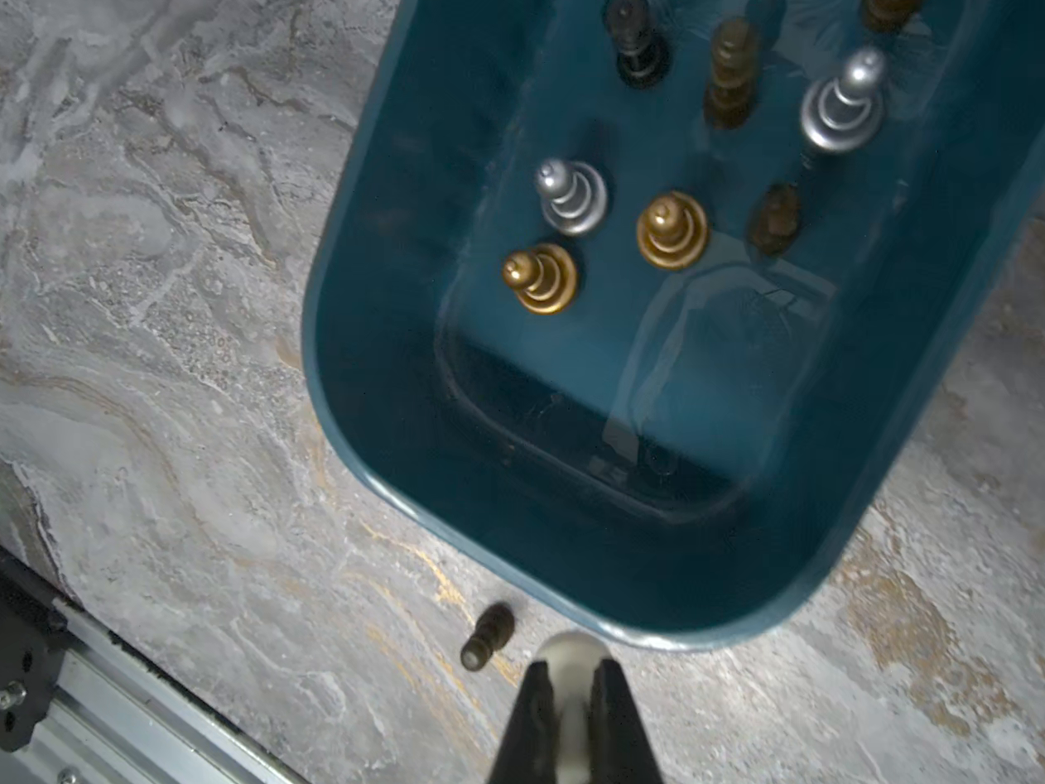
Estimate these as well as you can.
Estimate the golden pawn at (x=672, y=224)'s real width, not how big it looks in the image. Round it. 1 inch
